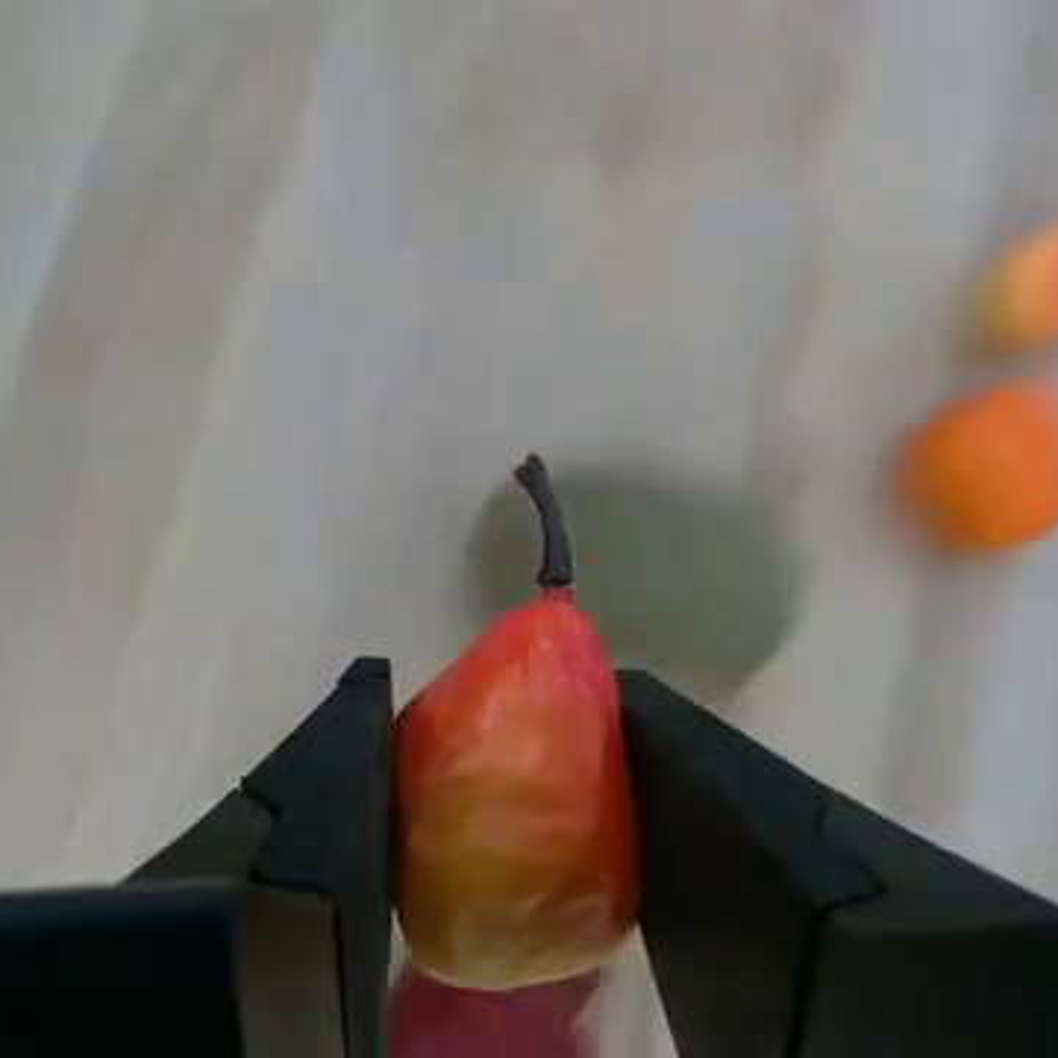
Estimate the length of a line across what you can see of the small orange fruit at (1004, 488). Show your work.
Real span ~ 3.7 cm
Edges: (974, 396), (1022, 541)
Span in the image = sqrt((1022 - 974)**2 + (541 - 396)**2) = 153 px
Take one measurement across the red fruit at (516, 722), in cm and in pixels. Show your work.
Real span ~ 2.2 cm
Edges: (395, 728), (618, 718)
Span in the image = sqrt((618 - 395)**2 + (728 - 718)**2) = 223 px
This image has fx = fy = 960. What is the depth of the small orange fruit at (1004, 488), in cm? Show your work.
Distance = focal length * real span / span in the image = 960 * 3.7 / 153 = 23.2 cm
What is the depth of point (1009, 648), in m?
0.24
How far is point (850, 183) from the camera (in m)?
0.26
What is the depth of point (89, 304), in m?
0.24
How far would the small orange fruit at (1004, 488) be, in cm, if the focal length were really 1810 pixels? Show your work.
Distance = focal length * real span / span in the image = 1810 * 3.7 / 153 = 43.8 cm
